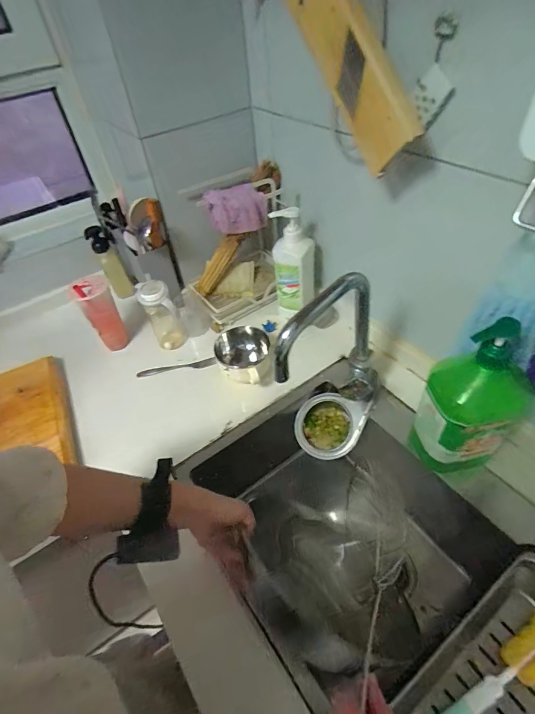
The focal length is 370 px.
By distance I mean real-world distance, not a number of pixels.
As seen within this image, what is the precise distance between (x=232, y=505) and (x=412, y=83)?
0.626 metres

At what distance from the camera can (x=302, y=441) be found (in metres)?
0.786

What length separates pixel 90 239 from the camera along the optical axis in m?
0.969

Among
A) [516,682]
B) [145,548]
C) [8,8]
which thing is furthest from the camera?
[8,8]

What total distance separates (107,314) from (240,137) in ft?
1.999

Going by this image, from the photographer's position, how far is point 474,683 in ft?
1.679

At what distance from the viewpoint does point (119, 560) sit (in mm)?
430

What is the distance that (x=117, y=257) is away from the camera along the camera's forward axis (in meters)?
1.010

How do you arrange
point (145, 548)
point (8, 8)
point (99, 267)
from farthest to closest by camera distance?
point (99, 267) → point (8, 8) → point (145, 548)

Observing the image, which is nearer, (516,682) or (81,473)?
(81,473)

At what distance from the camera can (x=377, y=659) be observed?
1.678 ft

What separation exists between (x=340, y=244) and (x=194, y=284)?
39.5 centimetres

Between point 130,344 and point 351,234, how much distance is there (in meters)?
0.609

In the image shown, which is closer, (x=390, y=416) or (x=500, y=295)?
(x=500, y=295)

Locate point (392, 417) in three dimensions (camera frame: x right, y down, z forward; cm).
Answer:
(24.6, 12.0, 73.9)

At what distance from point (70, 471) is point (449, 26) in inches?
28.11

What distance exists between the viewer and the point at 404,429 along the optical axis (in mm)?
727

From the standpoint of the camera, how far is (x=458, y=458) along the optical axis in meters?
0.597

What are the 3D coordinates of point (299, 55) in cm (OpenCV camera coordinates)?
(6.7, -62.5, 77.5)

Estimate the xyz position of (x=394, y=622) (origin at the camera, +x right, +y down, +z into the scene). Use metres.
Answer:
(0.184, 0.387, 0.545)

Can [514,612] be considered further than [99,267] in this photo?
No

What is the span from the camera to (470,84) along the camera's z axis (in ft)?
1.607

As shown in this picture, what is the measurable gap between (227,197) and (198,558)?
2.204 feet
